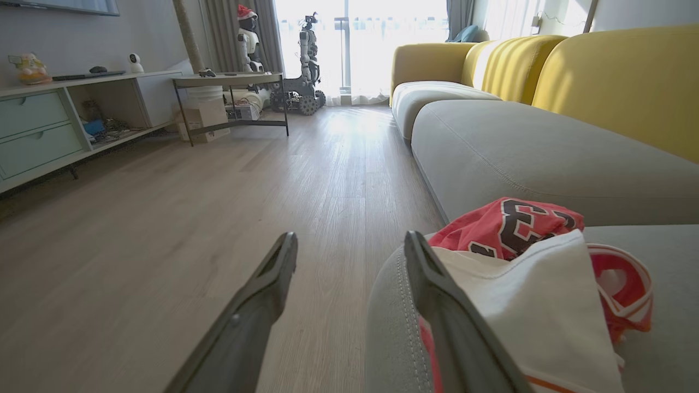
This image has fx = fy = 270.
the spot at column 398, row 378 depth from viewpoint = 0.25 m.
the grey seat at column 546, row 158 depth value = 0.60 m.
sensor-to-low table at column 229, row 81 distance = 1.87 m.
the spot at column 347, row 125 vs the sideboard at column 43, row 126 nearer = The sideboard at column 43, row 126.
nearest to cam (the spot at column 227, row 180|the spot at column 209, row 292) = The spot at column 209, row 292.
shallower of the spot at column 354, row 103 and the spot at column 132, row 87 = The spot at column 132, row 87.
the spot at column 229, row 263 distance to camera = 0.87 m.
